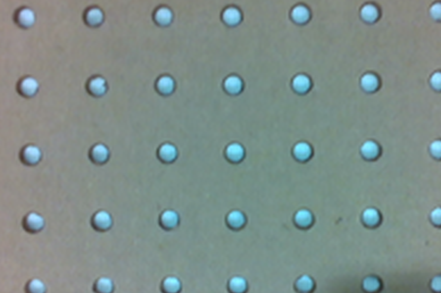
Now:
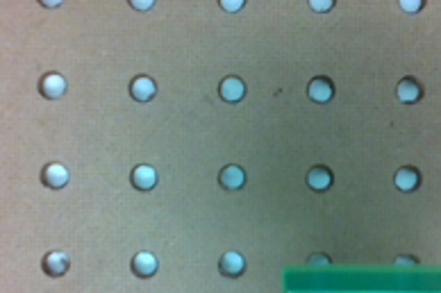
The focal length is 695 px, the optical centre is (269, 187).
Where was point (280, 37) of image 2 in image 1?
[340, 180]
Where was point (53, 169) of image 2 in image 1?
[169, 280]
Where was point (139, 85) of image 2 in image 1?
[233, 216]
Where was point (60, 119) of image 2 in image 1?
[174, 244]
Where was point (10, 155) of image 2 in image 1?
[138, 272]
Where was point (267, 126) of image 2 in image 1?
[330, 246]
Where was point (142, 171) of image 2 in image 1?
[235, 280]
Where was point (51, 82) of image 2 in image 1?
[166, 216]
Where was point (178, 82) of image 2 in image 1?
[263, 215]
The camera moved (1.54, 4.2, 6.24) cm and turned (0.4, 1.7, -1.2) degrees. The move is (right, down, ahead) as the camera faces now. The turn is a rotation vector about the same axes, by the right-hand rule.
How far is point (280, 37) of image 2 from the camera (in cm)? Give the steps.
In image 1: (340, 180)
Lens distortion: small
Corrected for the turn = (340, 180) rotated by (-0.4, -1.7, 1.2) degrees = (319, 186)
Disparity in y = 186 - 37 = 149 px
Pixels from centre = 186 - 187 = -1 px
Depth = (focal length * move down - pixels from centre * move ahead) / disparity = (695 * 4.2 - (-1) * 6.24) / 149 = (2919 - (-6.24)) / 149 = 2925.24 / 149 = 19.6 cm
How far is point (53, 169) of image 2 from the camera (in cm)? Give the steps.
In image 1: (169, 280)
Lens distortion: small
Corrected for the turn = (169, 280) rotated by (-0.4, -1.7, 1.2) degrees = (146, 283)
Disparity in y = 283 - 169 = 114 px
Pixels from centre = 283 - 187 = 96 px
Depth = (focal length * move down - pixels from centre * move ahead) / disparity = (695 * 4.2 - 96 * 6.24) / 114 = (2919 - 599.04) / 114 = 2319.96 / 114 = 20.4 cm
